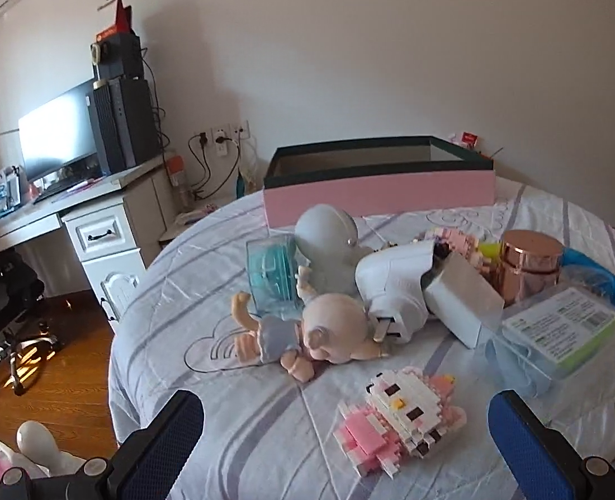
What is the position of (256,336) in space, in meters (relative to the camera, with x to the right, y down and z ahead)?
(-0.030, 0.049, 0.192)

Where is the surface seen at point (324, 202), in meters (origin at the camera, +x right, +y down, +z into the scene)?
(0.019, -0.055, 0.396)

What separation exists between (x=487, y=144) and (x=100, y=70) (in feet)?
5.95

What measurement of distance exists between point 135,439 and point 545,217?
43.8 cm

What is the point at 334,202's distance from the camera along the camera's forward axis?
39.6cm

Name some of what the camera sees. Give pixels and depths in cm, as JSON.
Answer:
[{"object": "grey round toy", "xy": [328, 244], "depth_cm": 23.3}, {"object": "white box", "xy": [463, 300], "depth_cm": 18.2}, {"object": "teal case", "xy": [272, 273], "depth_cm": 23.4}, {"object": "rose-gold jar", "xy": [529, 260], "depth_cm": 18.0}, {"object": "quilt-covered table", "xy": [251, 429], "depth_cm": 15.6}, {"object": "baby doll", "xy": [317, 339], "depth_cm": 17.8}]

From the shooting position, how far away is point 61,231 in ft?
5.58

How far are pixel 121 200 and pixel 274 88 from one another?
32.20 inches

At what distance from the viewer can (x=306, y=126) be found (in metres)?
1.51

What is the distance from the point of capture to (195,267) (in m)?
0.33

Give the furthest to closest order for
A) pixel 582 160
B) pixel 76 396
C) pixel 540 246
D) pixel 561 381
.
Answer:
pixel 582 160 > pixel 76 396 > pixel 540 246 > pixel 561 381

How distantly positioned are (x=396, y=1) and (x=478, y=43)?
44.4cm

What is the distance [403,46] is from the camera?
4.430 feet

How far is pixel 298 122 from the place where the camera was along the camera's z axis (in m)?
1.50

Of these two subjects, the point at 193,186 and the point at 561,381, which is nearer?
the point at 561,381

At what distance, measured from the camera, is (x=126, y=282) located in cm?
119.4

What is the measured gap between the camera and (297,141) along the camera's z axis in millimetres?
1537

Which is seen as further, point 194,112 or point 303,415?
point 194,112
